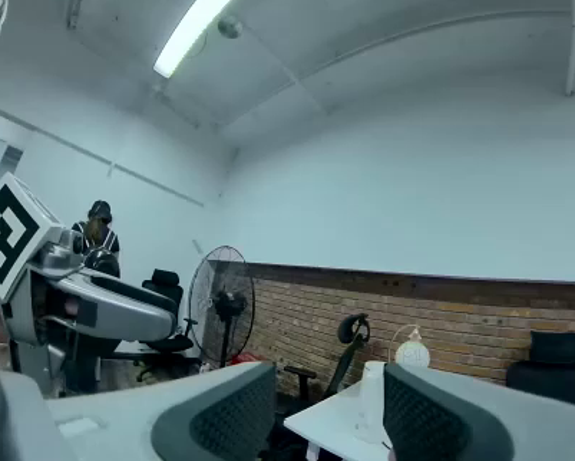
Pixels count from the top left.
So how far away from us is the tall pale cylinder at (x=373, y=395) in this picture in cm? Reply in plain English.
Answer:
From the look of it, the tall pale cylinder at (x=373, y=395) is 50 cm from the camera.
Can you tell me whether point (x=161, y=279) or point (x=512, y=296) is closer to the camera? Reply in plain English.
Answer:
From the camera's viewpoint, the closer of point (x=161, y=279) and point (x=512, y=296) is point (x=512, y=296).
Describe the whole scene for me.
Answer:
The view looks up into a high room with pale walls, a strip light on the ceiling and brickwork along the lower part of one wall. There are white tables, dark office chairs, a large standing fan and a small lamp with a round shade. On the left is a grey and silver machine with a black-and-white marker, and a person in a dark cap is behind it.
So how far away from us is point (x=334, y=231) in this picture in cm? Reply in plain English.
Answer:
Looking through the camera, point (x=334, y=231) is about 159 cm away.
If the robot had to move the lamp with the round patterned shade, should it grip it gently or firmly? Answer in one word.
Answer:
Gently
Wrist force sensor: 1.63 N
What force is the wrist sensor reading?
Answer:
It reads 1.63 N.
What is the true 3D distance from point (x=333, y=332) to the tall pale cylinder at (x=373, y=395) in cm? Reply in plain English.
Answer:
Going straight from point (x=333, y=332) to the tall pale cylinder at (x=373, y=395) covers 98 cm.
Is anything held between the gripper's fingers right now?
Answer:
No, the gripper doesn't appear to be holding anything.
